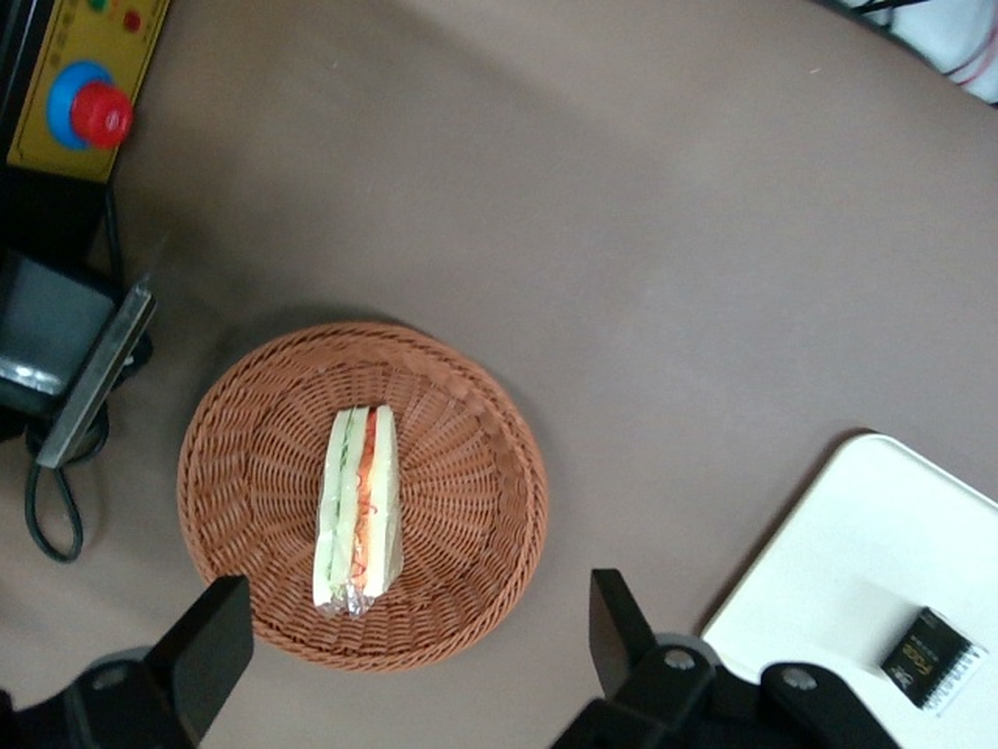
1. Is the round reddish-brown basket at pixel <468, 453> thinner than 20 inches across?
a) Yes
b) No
a
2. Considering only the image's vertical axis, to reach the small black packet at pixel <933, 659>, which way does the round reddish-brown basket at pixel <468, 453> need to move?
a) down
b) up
a
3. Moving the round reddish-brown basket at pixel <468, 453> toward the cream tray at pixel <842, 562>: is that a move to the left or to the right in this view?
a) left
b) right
b
